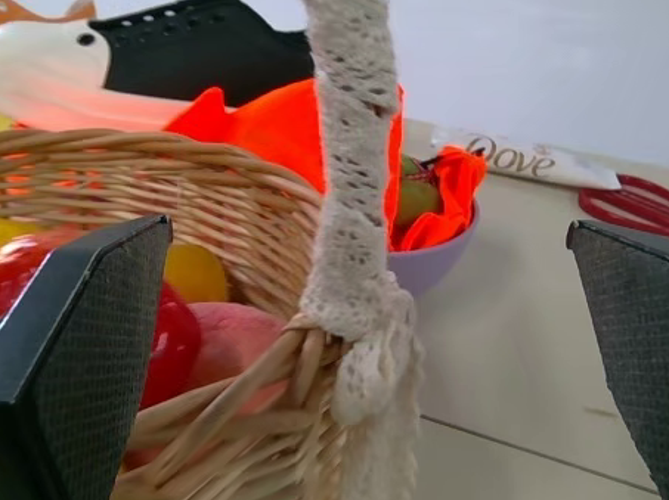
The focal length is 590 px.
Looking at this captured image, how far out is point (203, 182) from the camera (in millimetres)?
254

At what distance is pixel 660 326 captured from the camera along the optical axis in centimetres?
7.7

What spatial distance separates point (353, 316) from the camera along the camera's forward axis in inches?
5.36

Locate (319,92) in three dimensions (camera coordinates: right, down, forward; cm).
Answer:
(-0.3, -3.5, 12.7)

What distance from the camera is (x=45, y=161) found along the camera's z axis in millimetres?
244

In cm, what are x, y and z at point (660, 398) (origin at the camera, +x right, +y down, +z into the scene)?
(4.2, 1.9, 7.8)

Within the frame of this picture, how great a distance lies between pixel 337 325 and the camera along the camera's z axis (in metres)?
0.14

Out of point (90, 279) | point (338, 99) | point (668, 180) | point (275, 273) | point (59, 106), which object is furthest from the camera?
point (668, 180)

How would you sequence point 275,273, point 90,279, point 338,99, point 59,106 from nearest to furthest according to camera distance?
point 90,279 < point 338,99 < point 275,273 < point 59,106

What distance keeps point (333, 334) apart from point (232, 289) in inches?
5.44

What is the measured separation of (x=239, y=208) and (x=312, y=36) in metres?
0.14

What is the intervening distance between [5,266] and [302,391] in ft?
0.31

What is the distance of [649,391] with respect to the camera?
0.264 feet

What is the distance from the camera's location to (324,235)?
0.14 metres

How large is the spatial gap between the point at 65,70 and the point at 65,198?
0.16 meters

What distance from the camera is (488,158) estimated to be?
500 mm

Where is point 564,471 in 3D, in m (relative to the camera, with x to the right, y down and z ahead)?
(0.092, 0.088, 0.241)

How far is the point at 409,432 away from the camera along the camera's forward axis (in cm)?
16.6

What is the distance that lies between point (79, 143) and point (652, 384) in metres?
0.24

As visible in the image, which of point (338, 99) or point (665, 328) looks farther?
point (338, 99)

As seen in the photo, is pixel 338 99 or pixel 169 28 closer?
pixel 338 99

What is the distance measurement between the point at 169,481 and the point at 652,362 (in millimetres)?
86

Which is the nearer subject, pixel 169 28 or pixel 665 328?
pixel 665 328
